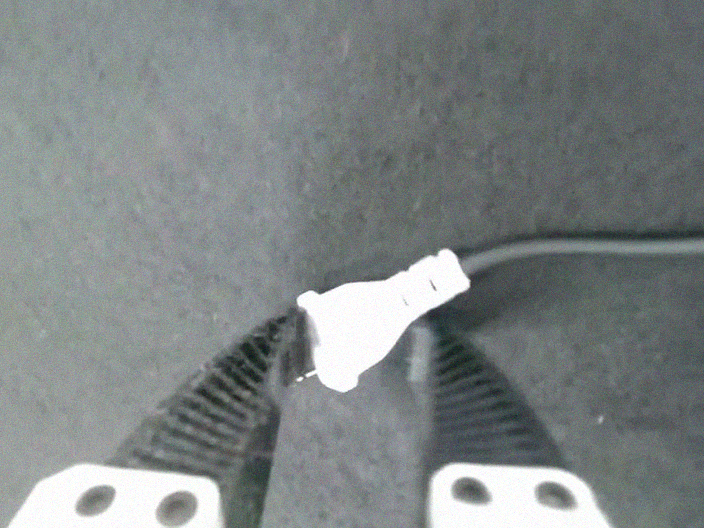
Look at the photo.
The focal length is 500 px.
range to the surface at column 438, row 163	10.8 cm
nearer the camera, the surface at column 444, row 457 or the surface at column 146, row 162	the surface at column 444, row 457
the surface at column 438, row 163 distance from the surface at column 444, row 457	5.9 cm
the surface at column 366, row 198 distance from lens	11.2 cm
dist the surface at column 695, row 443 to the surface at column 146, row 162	14.4 cm
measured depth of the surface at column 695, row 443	11.3 cm
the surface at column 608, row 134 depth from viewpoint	9.9 cm
